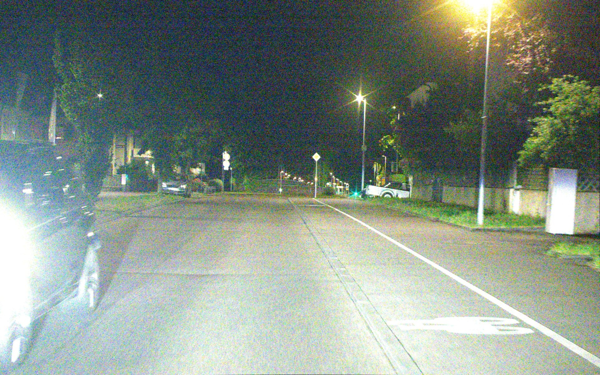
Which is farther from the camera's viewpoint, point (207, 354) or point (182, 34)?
point (182, 34)

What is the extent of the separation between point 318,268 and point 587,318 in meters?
6.21

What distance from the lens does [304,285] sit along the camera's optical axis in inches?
563

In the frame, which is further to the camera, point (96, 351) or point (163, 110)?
point (163, 110)

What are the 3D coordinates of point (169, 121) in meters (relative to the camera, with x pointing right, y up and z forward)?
(-6.57, 3.16, 54.69)

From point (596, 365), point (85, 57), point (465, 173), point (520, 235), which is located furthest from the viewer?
point (465, 173)

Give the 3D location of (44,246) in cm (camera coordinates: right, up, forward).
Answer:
(-197, -49, 833)

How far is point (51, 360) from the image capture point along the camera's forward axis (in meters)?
8.62

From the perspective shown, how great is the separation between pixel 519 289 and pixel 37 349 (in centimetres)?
726

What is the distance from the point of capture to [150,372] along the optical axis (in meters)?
8.04

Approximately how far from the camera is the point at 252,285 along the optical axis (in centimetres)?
1422

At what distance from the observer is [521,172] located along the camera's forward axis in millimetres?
33623

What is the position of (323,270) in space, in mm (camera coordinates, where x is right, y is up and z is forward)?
(394, -1323, 16361)

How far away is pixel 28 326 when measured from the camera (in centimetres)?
794

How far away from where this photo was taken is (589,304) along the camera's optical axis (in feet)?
39.7

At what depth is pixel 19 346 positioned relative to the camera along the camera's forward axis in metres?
7.94

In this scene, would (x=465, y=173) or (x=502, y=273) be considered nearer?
(x=502, y=273)

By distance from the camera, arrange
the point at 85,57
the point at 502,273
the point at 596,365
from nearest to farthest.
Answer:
the point at 596,365 < the point at 502,273 < the point at 85,57

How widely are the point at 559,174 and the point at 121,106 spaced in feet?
46.1

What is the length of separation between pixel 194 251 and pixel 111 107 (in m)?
14.8

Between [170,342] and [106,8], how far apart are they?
2548 cm

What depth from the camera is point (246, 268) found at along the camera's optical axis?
16285mm

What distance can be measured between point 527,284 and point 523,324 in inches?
148
